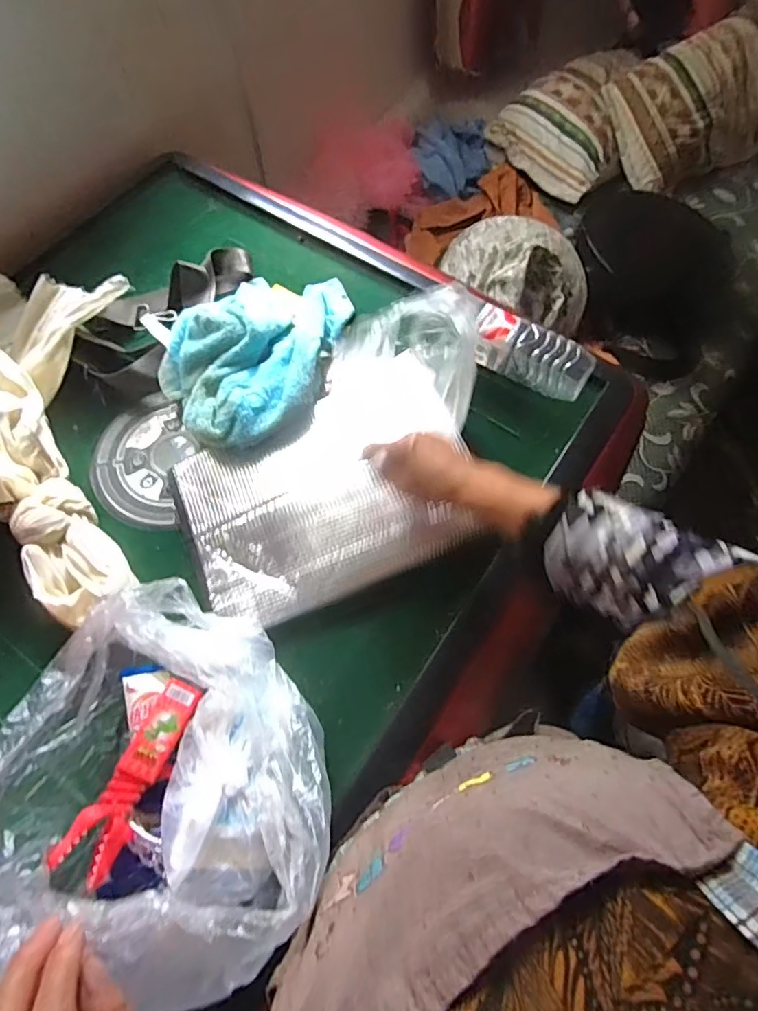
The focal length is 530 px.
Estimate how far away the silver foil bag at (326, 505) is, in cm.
59.7
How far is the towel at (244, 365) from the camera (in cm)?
66.4
